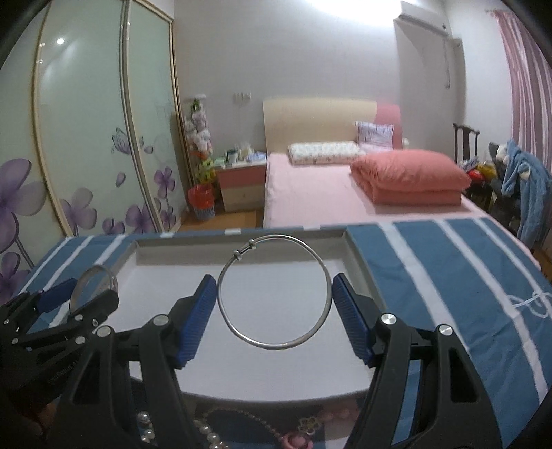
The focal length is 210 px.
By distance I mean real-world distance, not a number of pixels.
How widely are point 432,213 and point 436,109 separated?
76.85 inches

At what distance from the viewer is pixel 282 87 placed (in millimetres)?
1797

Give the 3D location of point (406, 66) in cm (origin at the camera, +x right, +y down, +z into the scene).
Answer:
(150.9, -181.7, 154.7)

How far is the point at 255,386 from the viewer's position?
139 mm

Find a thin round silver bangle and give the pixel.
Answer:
[312, 329]

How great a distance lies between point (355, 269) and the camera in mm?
234

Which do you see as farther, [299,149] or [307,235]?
[299,149]

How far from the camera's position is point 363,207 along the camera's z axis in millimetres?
1052

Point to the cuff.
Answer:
[91, 294]

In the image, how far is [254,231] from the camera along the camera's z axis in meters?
0.287

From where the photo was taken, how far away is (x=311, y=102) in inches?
71.65

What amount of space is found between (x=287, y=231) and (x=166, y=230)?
170.0 centimetres

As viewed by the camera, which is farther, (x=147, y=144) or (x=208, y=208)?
(x=208, y=208)

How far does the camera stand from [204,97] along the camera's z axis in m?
1.732

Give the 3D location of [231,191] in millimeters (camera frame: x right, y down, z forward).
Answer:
(-416, -321, 1990)

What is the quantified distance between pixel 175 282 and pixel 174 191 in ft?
6.118

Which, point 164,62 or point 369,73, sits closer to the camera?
point 164,62

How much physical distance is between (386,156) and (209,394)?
4.316 ft

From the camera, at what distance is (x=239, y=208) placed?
2.072 m
